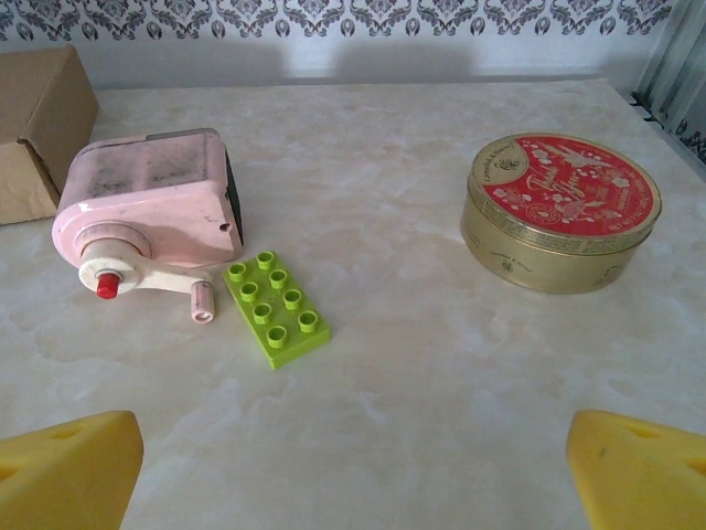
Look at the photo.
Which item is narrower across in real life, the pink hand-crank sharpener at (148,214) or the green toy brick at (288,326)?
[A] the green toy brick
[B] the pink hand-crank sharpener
[A] the green toy brick
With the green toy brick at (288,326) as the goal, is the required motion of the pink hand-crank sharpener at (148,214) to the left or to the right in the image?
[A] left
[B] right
[B] right
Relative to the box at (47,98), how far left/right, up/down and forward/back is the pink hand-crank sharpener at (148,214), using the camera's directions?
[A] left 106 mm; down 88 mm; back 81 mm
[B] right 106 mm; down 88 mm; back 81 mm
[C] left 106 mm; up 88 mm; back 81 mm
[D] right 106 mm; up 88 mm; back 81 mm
[B] right 106 mm; down 88 mm; back 81 mm
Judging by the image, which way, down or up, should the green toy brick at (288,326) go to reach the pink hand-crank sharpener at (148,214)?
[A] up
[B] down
[A] up
